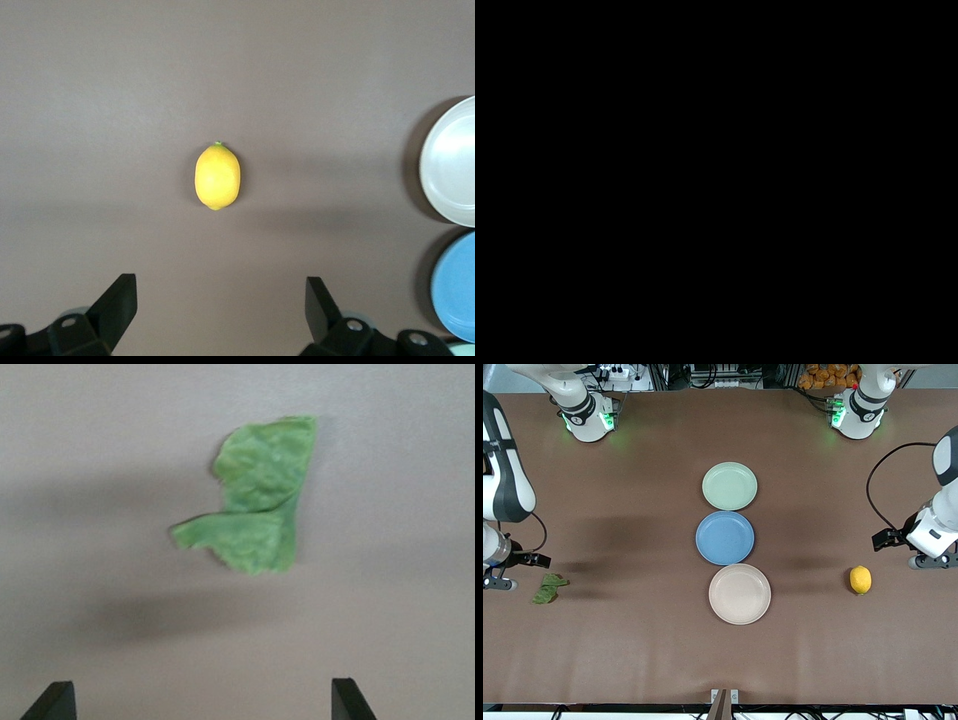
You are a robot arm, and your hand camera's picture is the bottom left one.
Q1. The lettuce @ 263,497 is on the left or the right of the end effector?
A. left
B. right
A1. B.

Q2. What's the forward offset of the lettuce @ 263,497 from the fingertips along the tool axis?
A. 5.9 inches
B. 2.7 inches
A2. A.

